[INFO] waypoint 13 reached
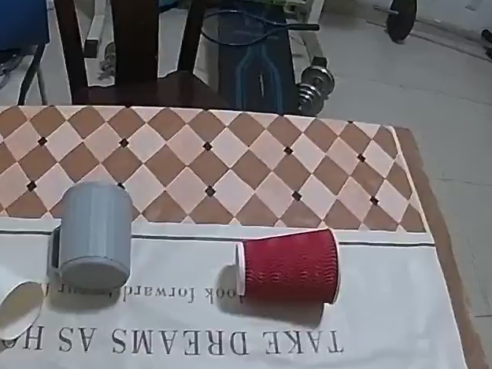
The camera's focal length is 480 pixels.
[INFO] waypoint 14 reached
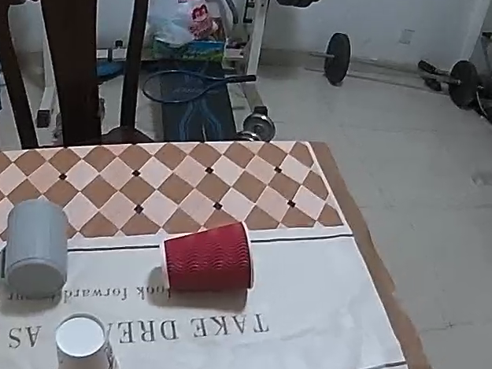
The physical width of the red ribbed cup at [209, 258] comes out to 4.4in.
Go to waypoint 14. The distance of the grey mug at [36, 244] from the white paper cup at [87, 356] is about 7.0in.
